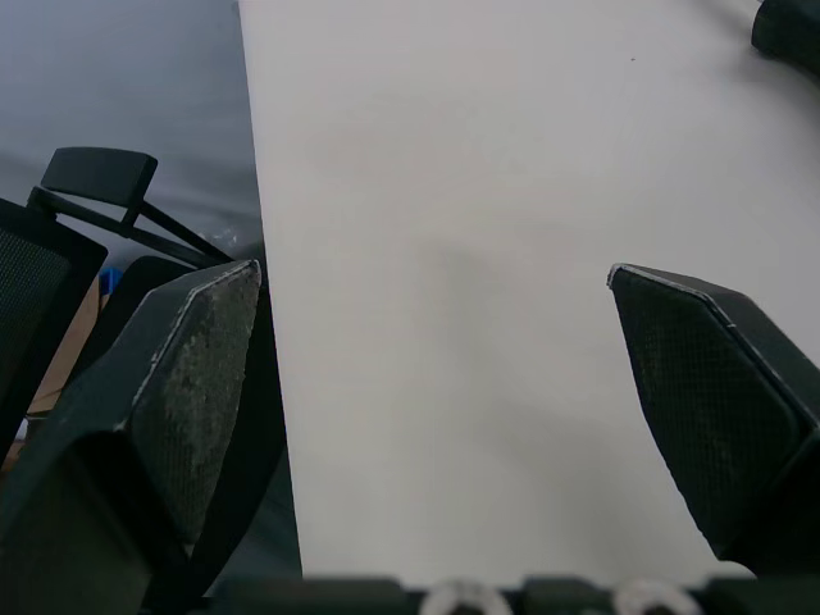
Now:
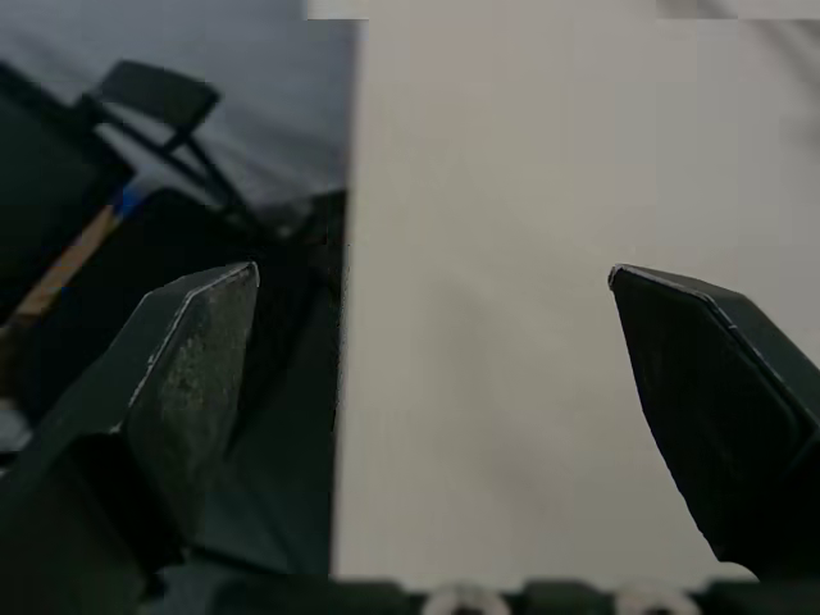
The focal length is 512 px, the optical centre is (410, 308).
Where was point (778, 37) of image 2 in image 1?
out of view
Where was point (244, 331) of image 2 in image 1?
on the gripper
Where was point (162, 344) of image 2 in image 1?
on the gripper
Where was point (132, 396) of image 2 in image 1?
on the gripper
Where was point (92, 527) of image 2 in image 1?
on the gripper
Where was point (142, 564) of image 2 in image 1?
on the gripper
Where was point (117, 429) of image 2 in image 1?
on the gripper
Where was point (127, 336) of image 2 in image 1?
on the gripper
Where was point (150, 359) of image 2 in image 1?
on the gripper
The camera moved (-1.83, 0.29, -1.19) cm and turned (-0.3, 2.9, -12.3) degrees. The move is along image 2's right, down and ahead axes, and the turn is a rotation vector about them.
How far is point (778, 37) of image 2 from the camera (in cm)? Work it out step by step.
Match in image 1: out of view, so can't triangulate
Depth: about 25.6 cm
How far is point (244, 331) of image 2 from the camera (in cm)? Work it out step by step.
Match in image 1: it moves with the camera, so can't triangulate
Depth: about 9.3 cm
